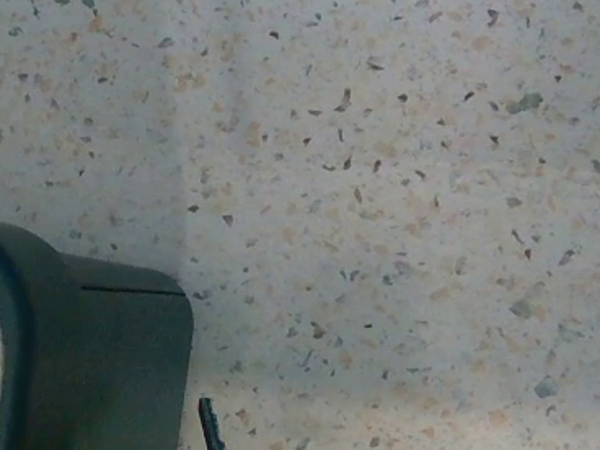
(1) Distance of the spot at pixel (465, 253) from the lens, in cm? No need to be exact.
Solution: That's 14 cm.
(2) Estimate depth: the thin dark key seen at (212, 431). Use cm. No need to be exact.
Solution: 13 cm from the camera.
(3) Measure how far the spot at pixel (553, 331) and the thin dark key seen at (212, 431) are from each other. Use cm. No need to be exact.
Solution: That's roughly 7 cm.
